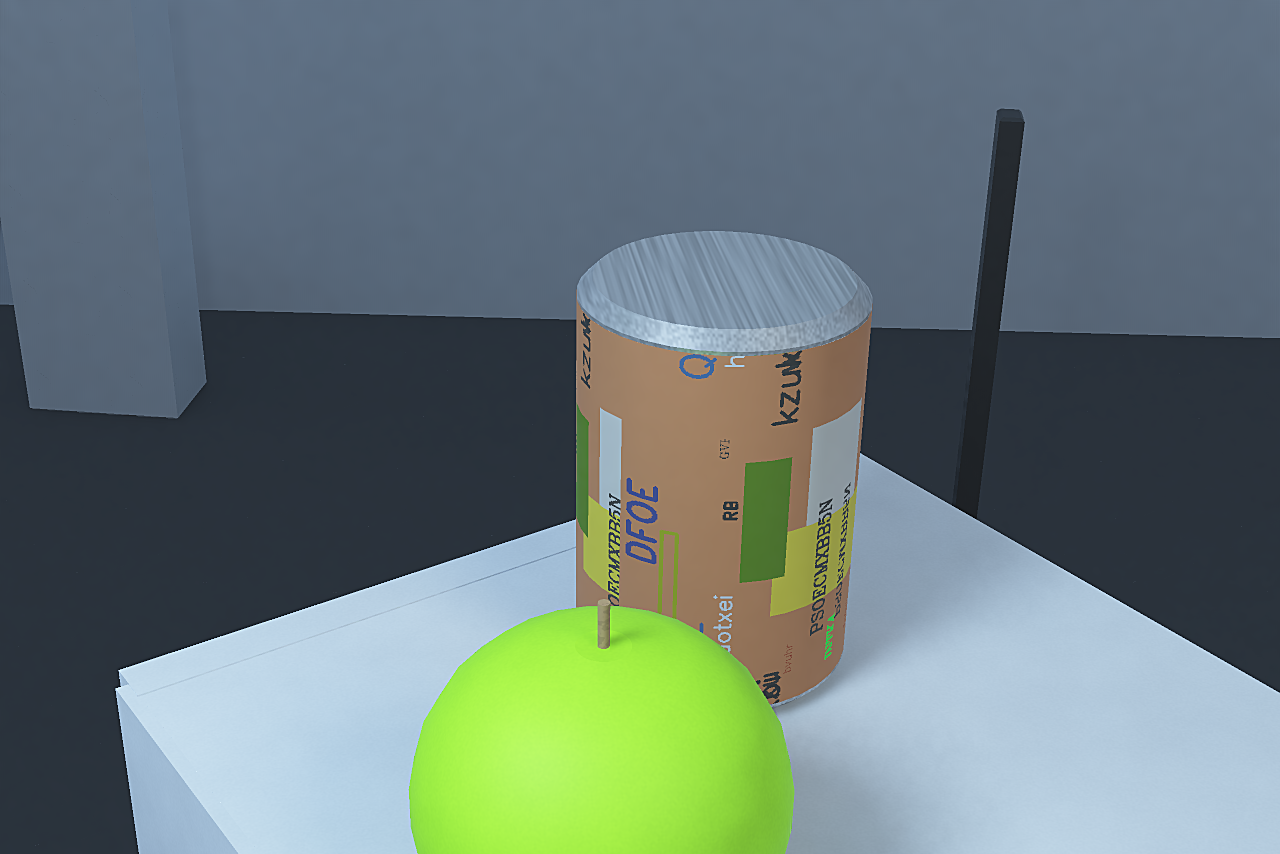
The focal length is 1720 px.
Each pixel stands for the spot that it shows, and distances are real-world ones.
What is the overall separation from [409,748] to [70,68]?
2839mm

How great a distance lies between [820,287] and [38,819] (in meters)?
2.089

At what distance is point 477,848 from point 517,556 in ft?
0.636

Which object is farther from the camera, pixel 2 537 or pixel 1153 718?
pixel 2 537

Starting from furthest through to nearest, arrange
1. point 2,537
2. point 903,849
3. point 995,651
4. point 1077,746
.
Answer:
point 2,537 > point 995,651 > point 1077,746 > point 903,849

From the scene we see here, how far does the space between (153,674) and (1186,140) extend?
3422 mm

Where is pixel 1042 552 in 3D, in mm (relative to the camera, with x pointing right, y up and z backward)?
(683, -213, -2923)

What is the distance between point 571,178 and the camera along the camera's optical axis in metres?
3.641

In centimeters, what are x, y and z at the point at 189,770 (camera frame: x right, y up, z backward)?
(-11.1, -8.5, -42.6)

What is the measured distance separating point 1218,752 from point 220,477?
2.816 meters

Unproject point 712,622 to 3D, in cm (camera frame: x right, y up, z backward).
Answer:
(1.8, -4.9, -43.1)

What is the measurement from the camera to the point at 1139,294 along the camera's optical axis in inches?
146.72

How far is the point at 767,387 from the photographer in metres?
0.404

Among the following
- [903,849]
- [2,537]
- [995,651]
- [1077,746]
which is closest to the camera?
[903,849]

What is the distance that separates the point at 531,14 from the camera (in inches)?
137.31

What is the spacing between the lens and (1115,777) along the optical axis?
0.430 m

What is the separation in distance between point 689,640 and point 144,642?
2420 mm

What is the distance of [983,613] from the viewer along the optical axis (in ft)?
1.629

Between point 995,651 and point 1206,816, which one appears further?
point 995,651

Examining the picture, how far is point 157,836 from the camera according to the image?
45.8 cm

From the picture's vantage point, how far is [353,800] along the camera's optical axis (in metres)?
0.417

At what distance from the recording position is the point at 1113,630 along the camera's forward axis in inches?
19.28

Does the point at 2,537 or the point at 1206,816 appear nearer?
the point at 1206,816
